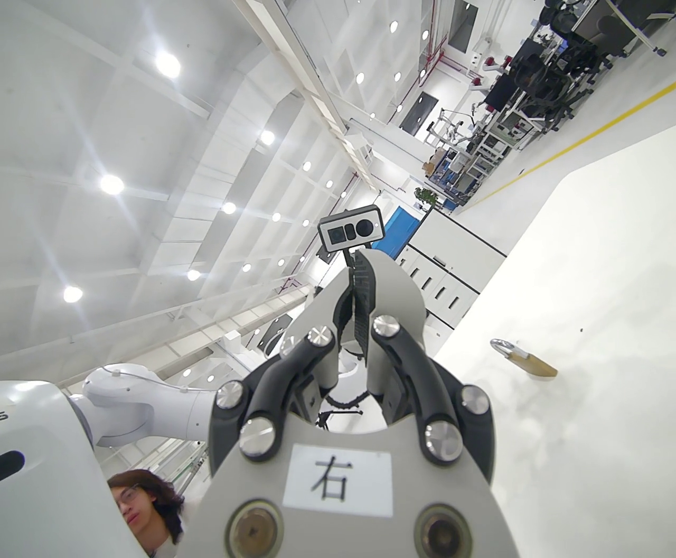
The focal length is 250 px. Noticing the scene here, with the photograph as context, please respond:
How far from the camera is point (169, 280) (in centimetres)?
397.6

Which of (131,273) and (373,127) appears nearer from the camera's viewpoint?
(131,273)

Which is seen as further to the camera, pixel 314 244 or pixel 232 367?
pixel 314 244

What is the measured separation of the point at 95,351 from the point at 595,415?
16.676ft

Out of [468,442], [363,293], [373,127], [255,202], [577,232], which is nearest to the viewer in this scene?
[468,442]

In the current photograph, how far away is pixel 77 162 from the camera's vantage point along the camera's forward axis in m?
2.151

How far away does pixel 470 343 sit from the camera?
473 mm

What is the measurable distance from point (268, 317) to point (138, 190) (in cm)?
420.1

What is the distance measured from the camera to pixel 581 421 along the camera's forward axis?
0.196 metres

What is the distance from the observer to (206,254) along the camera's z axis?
172.36 inches

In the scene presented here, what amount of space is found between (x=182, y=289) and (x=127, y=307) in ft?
2.949

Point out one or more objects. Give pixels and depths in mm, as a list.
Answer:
- bench [592,253]: 304 mm
- brass lock [528,361]: 263 mm

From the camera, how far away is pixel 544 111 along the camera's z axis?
11.407ft

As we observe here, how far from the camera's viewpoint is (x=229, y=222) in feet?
14.158

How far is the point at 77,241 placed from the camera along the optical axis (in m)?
2.545

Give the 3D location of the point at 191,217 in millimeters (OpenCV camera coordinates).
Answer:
(-2097, -742, 3473)

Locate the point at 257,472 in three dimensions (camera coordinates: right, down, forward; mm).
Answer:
(-18, 44, 53)

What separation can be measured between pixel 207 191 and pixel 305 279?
3749 millimetres
